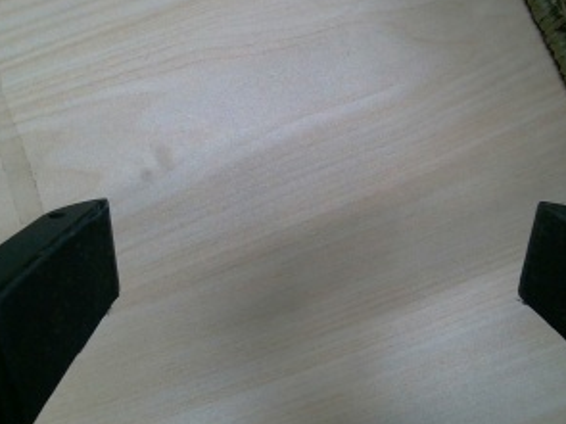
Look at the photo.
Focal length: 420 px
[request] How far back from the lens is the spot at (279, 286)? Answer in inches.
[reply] 6 inches
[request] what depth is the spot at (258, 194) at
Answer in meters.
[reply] 0.15 meters
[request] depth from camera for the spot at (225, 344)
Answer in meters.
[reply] 0.14 meters
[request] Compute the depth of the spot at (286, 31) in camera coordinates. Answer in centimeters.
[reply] 16 centimeters
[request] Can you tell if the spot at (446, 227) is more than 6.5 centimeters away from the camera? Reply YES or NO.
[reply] YES
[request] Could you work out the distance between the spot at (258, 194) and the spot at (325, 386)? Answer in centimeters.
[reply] 7 centimeters
